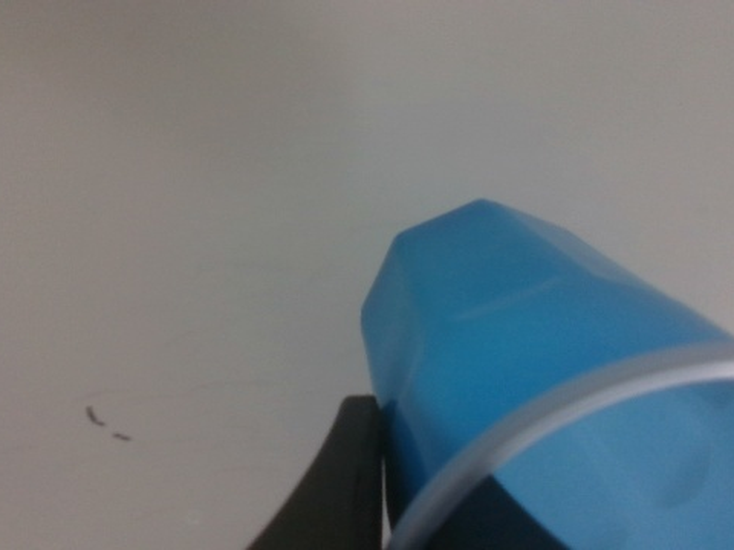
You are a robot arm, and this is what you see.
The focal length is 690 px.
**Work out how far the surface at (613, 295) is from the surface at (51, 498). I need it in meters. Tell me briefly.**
The Euclidean distance from the surface at (613, 295) to the surface at (51, 498) measures 0.186m.

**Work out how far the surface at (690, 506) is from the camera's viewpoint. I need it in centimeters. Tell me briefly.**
The camera is separated from the surface at (690, 506) by 17.2cm.

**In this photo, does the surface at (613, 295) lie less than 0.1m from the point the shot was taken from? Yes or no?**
No.

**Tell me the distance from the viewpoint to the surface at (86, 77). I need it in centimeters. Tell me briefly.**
In this image, the depth of the surface at (86, 77) is roughly 18.4cm.

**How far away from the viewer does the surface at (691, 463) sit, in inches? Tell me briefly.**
The distance between the lens and the surface at (691, 463) is 6.9in.

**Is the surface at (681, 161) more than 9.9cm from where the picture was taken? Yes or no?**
Yes.

